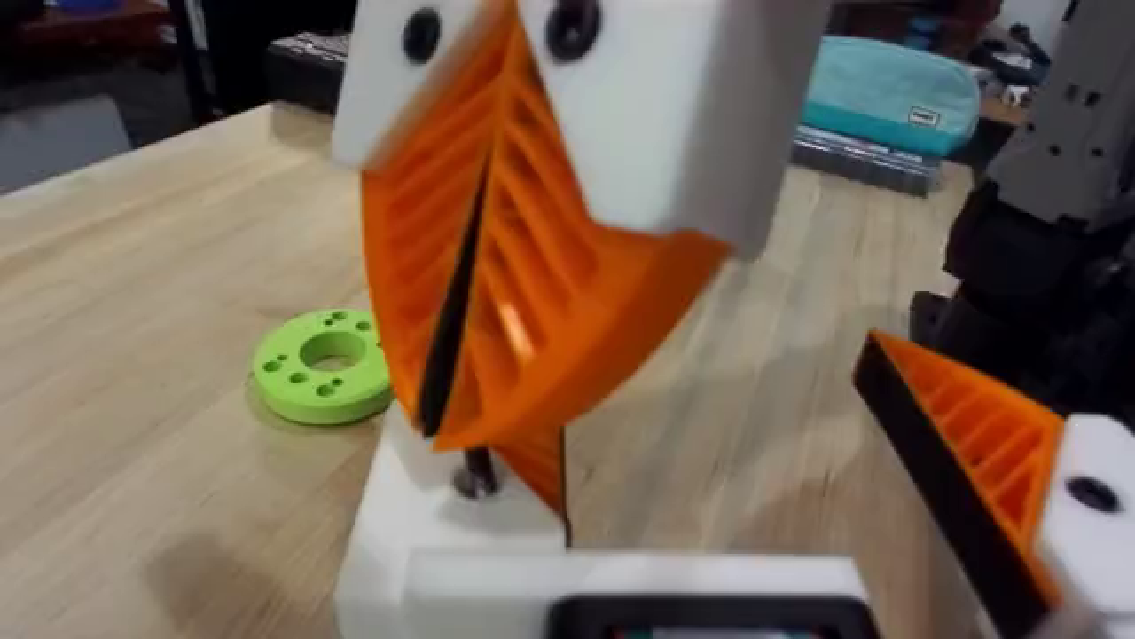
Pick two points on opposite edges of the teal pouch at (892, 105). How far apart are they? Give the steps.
Real span ≈ 10.8 cm
Endpoints: (883, 144), (907, 48)
Apparent span = √((907 − 883)² + (144 − 48)²) = 99 px
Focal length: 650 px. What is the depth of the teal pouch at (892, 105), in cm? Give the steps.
Depth = focal length × real span / apparent span = 650 × 10.8 / 99 = 70.9 cm
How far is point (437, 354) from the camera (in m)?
0.14
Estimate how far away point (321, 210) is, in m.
0.56
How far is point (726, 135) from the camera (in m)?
0.11
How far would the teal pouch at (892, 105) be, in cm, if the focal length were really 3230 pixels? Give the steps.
Depth = focal length × real span / apparent span = 3230 × 10.8 / 99 = 352.4 cm
